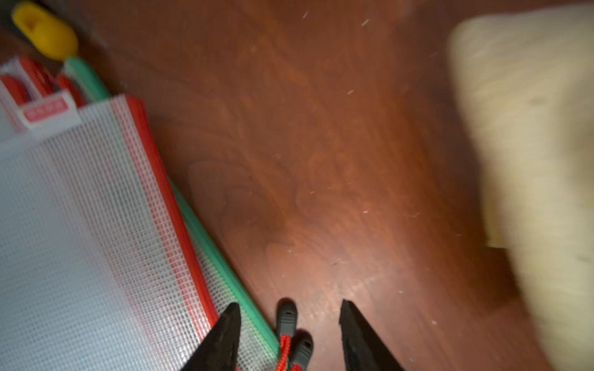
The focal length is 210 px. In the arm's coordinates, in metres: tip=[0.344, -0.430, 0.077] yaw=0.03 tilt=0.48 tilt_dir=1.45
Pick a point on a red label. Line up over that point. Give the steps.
Red label: at (56, 106)
Going straight down, the gripper lands at: (288, 259)
Gap right in the image ~ -0.137 m
Gap up in the image ~ 0.097 m
Image right, in the arm's axes = (cos(yaw), sin(yaw)) = (cos(0.03), sin(0.03)) = (1.000, 0.030)
Image up, in the arm's axes = (-sin(yaw), cos(yaw)) = (-0.030, 1.000)
Move = gap right * image right + gap up * image up = -0.137 * (1.000, 0.030) + 0.097 * (-0.030, 1.000) = (-0.140, 0.093) m
Goal = tip + move = (0.344, -0.430) + (-0.140, 0.093) = (0.204, -0.337) m
Distance to move = sqrt((-0.140)**2 + 0.093**2) = 0.168 m
Already lined up (within 0.02 m)? 0.168 >= 0.02, so no
